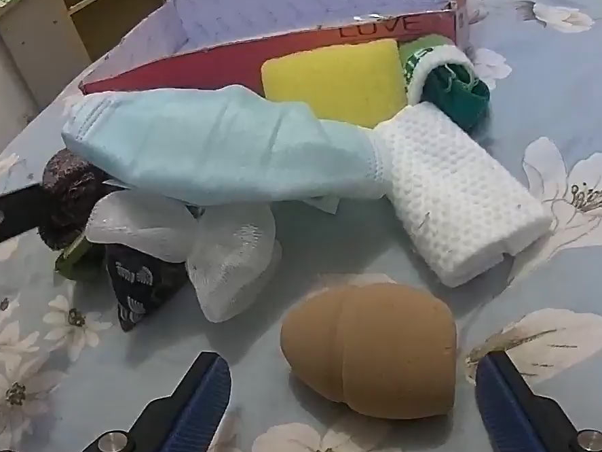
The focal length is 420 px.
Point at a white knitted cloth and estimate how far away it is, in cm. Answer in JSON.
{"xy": [462, 193], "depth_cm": 15.5}
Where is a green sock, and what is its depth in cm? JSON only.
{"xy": [449, 77], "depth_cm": 16.8}
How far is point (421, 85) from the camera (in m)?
0.17
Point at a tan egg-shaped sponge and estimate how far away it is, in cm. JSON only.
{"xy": [368, 348], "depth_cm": 10.7}
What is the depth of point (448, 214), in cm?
14.8
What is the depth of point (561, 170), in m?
0.17
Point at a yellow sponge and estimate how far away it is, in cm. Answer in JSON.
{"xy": [334, 77], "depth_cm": 18.5}
